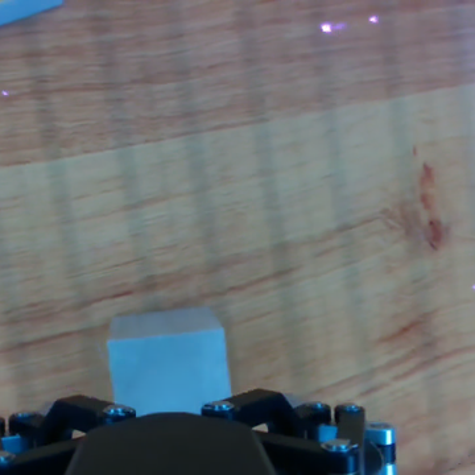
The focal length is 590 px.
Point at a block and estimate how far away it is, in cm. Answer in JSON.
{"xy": [169, 367], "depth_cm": 27.7}
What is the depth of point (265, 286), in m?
0.355
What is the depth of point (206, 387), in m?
0.278
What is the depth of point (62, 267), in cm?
34.6
